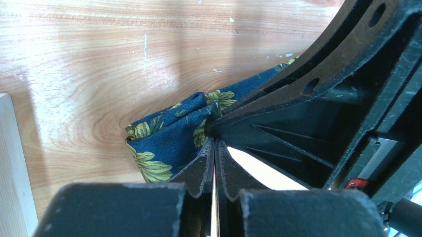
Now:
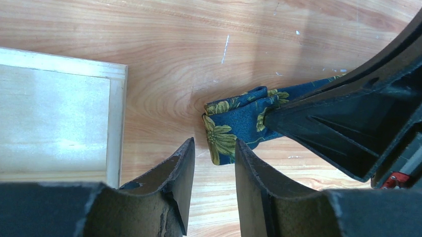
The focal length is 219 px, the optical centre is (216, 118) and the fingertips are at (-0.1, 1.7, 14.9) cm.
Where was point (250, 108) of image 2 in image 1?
[178, 126]
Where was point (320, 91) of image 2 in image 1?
[263, 91]
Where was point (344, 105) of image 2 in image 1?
[288, 111]
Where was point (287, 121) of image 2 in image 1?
[231, 132]
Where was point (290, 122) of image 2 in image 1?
[235, 133]
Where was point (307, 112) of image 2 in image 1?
[250, 122]
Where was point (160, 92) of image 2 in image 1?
[68, 118]
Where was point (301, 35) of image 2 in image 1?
[236, 22]
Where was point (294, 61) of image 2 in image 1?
[232, 53]
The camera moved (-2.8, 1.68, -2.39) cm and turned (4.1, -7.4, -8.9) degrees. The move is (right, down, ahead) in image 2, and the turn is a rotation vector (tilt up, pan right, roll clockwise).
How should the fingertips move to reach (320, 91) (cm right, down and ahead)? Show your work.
In image 1: (263, 91)
Lens distortion: small
Corrected for the turn = (263, 91) rotated by (-4.1, 7.4, 8.9) degrees = (296, 116)
Disparity in y = 116 - 91 = 25 px
Pixels from centre = 116 - 118 = -2 px
Depth = (focal length * move down - pixels from centre * move ahead) / disparity = (219 * 1.68 - (-2) * (-2.39)) / 25 = (367.92 - 4.78) / 25 = 363.14 / 25 = 14.5 cm
Right of the camera = (x - centre x) * depth / focal length = (320 - 216) * 14.5 / 219 = 6.9 cm
Down from the camera = (y - centre y) * depth / focal length = (91 - 118) * 14.5 / 219 = -1.8 cm
From the fingertips = (right, down, depth) - fingertips = (6.9, -1.8, 14.5) - (-0.1, 1.7, 14.9) = (7.0, -3.5, -0.4) cm
Would the fingertips close on that exact spot? no
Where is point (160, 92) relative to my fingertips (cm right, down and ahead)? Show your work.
In image 1: (68, 118)
Lens distortion: small
Corrected for the turn = (68, 118) rotated by (-4.1, 7.4, 8.9) degrees = (107, 114)
Disparity in x = 107 - 160 = -53 px
Pixels from centre = 107 - 216 = -109 px
Depth = (focal length * move right - pixels from centre * move ahead) / disparity = (219 * (-2.8) - (-109) * (-2.39)) / (-53) = (-613.2 - 260.51) / (-53) = -873.71 / (-53) = 16.5 cm
Right of the camera = (x - centre x) * depth / focal length = (160 - 216) * 16.5 / 219 = -4.2 cm
Down from the camera = (y - centre y) * depth / focal length = (92 - 118) * 16.5 / 219 = -2.0 cm
From the fingertips = (right, down, depth) - fingertips = (-4.2, -2.0, 16.5) - (-0.1, 1.7, 14.9) = (-4.1, -3.7, 1.6) cm
Would the fingertips close on that exact spot? no
